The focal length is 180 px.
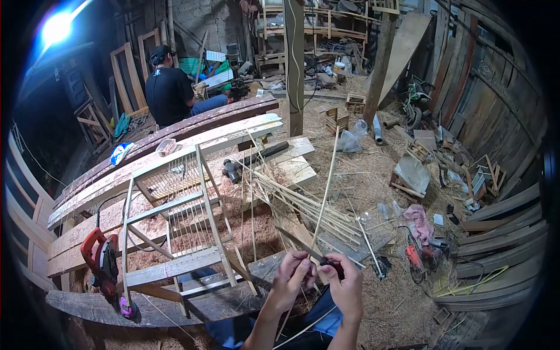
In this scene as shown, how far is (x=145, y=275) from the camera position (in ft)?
0.651

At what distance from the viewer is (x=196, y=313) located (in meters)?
0.327

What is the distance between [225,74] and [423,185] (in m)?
2.692

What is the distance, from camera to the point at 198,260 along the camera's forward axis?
23.4 cm

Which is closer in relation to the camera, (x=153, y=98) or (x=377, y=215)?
(x=377, y=215)

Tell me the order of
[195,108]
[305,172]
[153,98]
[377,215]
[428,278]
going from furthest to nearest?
[195,108], [153,98], [428,278], [305,172], [377,215]

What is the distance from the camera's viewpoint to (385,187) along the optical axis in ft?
4.084

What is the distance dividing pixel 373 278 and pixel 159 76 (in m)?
2.045

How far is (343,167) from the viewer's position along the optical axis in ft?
4.583

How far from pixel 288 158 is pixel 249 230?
0.479 m

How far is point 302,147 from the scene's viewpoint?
2.391ft

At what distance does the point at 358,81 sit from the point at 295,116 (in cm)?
185.2

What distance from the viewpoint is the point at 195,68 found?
258.6 cm

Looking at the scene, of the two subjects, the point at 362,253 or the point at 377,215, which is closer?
the point at 362,253

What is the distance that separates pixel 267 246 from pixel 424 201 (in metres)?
1.299

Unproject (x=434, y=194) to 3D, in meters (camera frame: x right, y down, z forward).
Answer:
(1.435, 0.155, 1.206)

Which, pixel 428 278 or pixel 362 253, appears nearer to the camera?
pixel 362 253

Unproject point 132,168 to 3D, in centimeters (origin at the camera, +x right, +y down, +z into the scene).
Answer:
(-74.1, -4.5, 66.6)

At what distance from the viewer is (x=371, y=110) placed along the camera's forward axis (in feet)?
4.896

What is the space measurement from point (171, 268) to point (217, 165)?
1.598 feet

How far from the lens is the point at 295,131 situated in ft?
4.362

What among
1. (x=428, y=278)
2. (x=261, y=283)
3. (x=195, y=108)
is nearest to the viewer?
(x=261, y=283)

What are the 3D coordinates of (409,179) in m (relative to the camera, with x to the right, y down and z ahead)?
(0.956, 0.014, 1.083)
